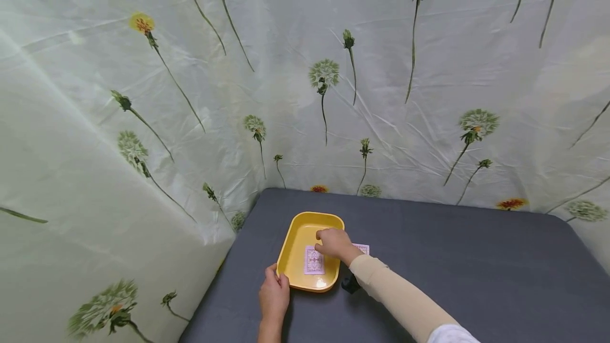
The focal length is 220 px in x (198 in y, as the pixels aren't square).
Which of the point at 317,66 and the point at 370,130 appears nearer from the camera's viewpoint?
the point at 317,66

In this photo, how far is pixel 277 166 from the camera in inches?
32.43

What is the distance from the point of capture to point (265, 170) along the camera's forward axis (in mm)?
839

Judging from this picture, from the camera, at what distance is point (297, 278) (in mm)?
610

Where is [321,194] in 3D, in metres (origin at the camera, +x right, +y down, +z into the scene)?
(0.050, 0.099, 0.868)

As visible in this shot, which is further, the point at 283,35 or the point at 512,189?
the point at 512,189

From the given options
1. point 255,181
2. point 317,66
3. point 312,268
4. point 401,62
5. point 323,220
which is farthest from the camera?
point 255,181

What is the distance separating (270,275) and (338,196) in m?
0.41

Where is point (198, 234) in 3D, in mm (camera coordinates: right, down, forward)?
(-261, 165, 527)

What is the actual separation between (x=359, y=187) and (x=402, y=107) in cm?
34.8

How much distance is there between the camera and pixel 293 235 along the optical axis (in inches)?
28.19

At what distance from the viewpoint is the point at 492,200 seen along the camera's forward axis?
0.70 metres

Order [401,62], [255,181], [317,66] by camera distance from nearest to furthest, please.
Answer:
1. [401,62]
2. [317,66]
3. [255,181]

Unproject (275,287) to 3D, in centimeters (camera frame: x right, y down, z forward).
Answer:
(-7.6, 29.5, 51.0)

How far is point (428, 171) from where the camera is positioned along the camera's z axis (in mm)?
693

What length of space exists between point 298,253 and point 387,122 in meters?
0.49

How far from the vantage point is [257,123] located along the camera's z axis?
708 millimetres

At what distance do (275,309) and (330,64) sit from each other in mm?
631

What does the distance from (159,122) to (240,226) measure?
1.579 ft

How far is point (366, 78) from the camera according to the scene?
1.795 ft

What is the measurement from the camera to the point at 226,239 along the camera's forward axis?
676mm

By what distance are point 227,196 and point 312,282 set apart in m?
0.39

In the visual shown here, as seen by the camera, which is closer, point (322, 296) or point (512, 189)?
point (322, 296)
